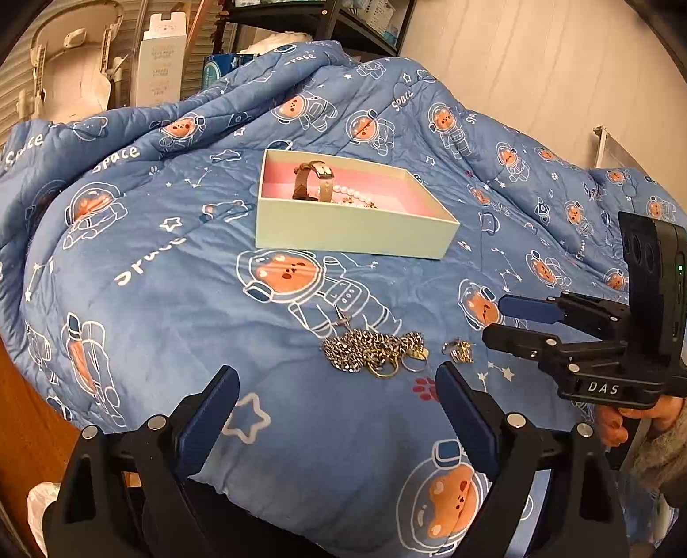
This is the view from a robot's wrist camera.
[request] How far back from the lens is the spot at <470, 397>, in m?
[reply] I'd estimate 0.082m.
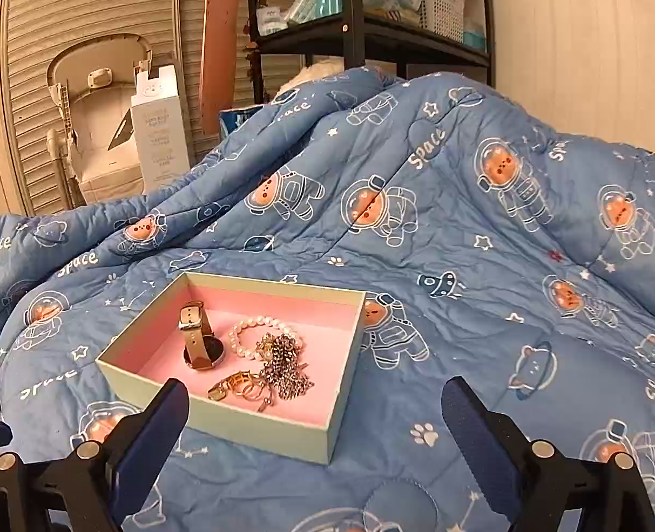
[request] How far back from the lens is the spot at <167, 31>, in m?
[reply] I'd estimate 1.166m.
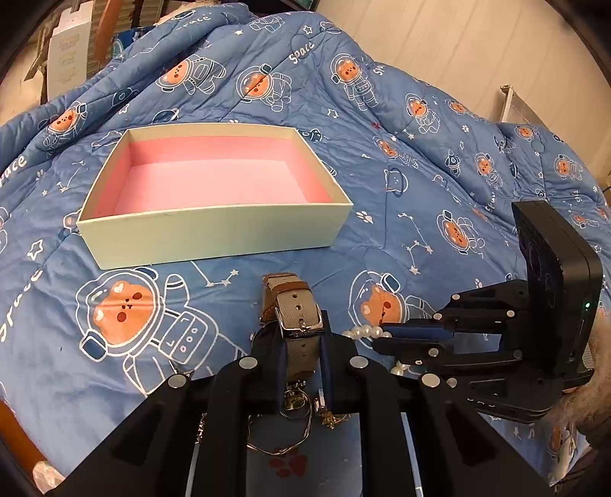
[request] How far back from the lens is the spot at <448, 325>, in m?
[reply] I'd estimate 0.147m.
